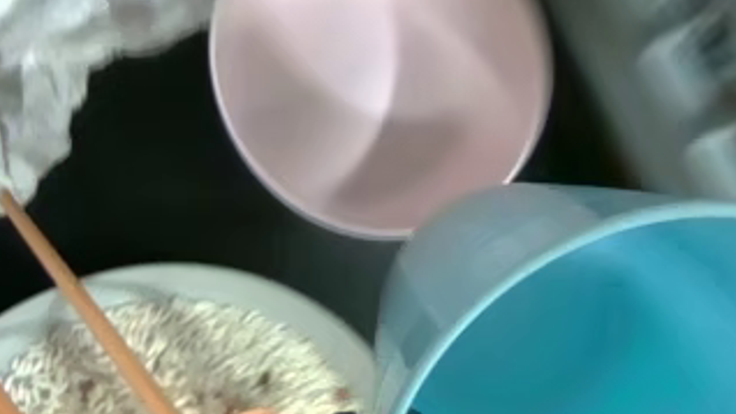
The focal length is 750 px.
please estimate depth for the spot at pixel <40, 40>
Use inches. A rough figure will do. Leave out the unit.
10

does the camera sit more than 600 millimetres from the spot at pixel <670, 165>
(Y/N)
N.

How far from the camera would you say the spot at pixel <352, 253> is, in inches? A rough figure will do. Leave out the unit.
12

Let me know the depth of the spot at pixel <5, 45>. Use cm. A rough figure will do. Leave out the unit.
25

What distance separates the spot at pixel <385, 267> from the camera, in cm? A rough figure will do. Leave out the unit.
30

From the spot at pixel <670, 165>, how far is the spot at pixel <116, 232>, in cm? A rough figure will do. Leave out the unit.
21

